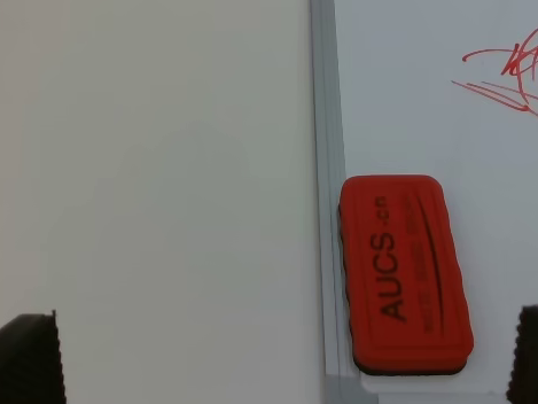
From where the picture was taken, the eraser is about 0.335 meters away.
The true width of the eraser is 0.055 meters.
